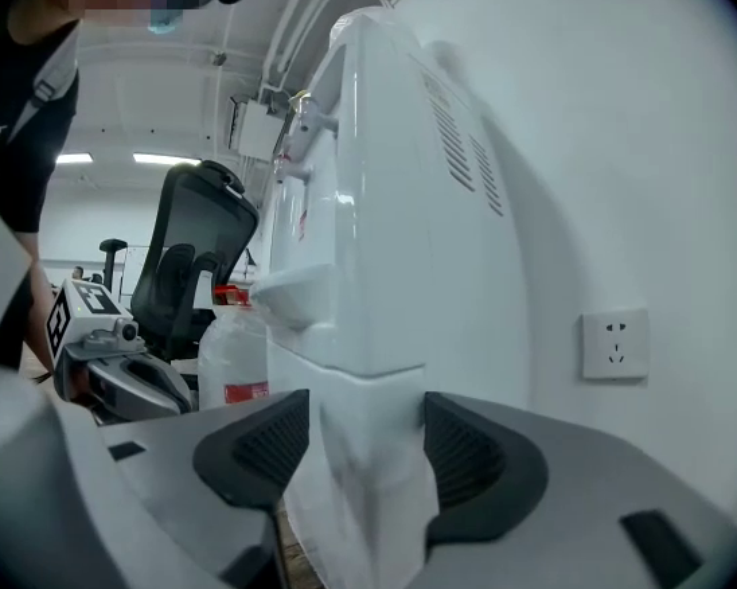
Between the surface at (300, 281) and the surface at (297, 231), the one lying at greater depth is the surface at (297, 231).
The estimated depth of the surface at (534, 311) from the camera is 23.3 centimeters.
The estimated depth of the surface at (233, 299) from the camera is 54.8 centimeters.
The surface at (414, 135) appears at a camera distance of 13.5 centimeters.
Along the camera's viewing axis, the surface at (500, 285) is 18.4 centimeters out.
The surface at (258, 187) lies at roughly 350.9 centimeters from the camera.
